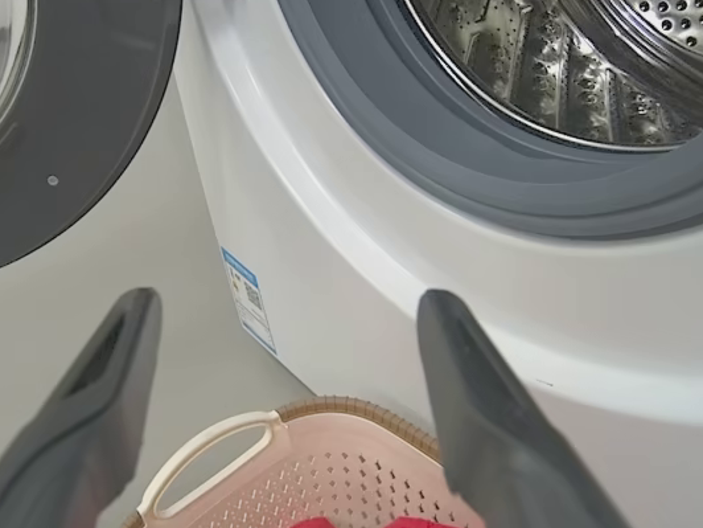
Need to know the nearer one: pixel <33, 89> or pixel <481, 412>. pixel <481, 412>
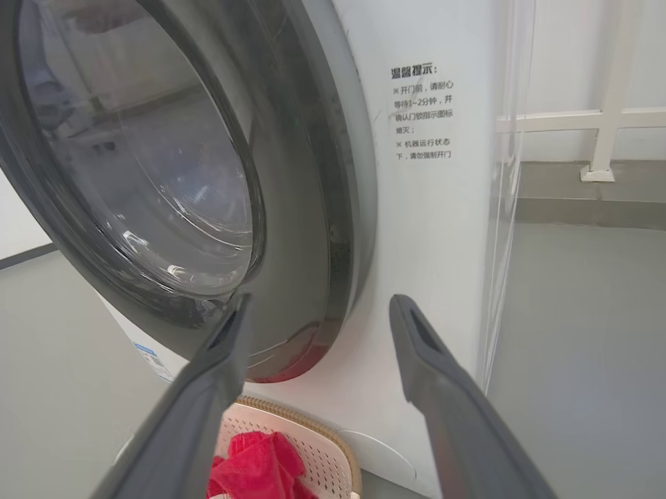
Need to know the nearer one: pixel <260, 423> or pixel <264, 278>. pixel <264, 278>
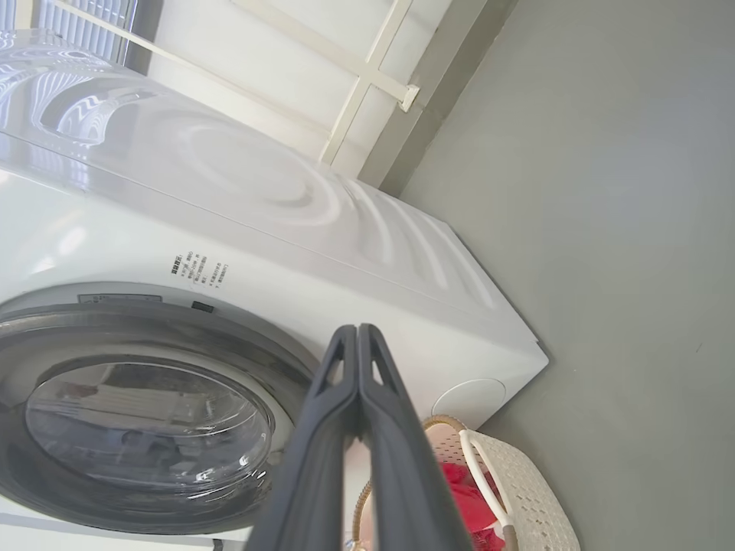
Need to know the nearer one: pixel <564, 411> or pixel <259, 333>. pixel <259, 333>
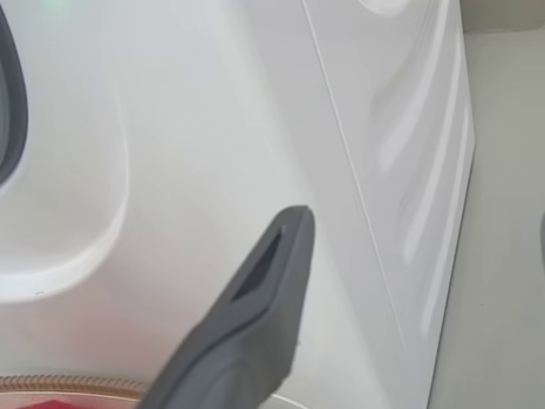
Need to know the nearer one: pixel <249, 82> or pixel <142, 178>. pixel <249, 82>
